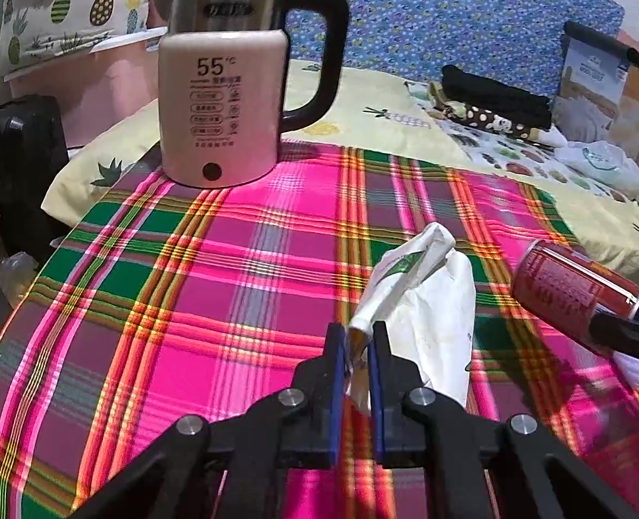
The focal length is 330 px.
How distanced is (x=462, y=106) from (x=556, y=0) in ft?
2.804

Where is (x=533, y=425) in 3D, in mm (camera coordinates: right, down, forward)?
(48, 39, 57)

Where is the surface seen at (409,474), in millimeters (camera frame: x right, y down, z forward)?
(45, 117, 147)

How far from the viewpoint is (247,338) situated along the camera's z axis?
204mm

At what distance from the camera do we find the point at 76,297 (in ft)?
0.651

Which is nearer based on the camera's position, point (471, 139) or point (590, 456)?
point (590, 456)

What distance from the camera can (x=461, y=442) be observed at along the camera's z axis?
0.059m

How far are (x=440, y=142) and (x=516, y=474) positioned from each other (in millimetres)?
817

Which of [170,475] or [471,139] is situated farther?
[471,139]

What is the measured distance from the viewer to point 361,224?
308 mm

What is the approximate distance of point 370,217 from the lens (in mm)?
318

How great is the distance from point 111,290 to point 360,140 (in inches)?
22.73

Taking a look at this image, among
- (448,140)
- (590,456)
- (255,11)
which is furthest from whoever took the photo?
(448,140)

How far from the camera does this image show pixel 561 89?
104.9 cm

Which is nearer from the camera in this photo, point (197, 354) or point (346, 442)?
point (346, 442)

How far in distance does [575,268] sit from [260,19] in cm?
32.9

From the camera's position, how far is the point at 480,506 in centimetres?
4.2

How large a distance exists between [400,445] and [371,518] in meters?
0.109

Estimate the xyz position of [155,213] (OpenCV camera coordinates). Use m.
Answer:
(-0.155, -0.041, 0.283)

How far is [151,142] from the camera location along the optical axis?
0.546 m

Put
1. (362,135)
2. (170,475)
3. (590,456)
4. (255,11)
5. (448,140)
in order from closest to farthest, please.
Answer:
1. (170,475)
2. (590,456)
3. (255,11)
4. (362,135)
5. (448,140)

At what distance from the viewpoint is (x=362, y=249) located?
28.1cm

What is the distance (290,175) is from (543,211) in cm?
34.9
